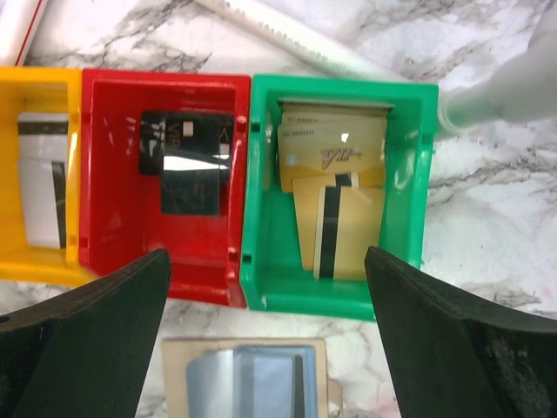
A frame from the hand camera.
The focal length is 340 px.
Q1. To hold on to the red tray at (123, 222) with a single half-width crop, which side should I cut away, left or right?
A1. right

Q2. Should someone behind the camera, looking the same way, grab the red tray at (123, 222) with their right or left hand if they want to reach across their body?
A2. right

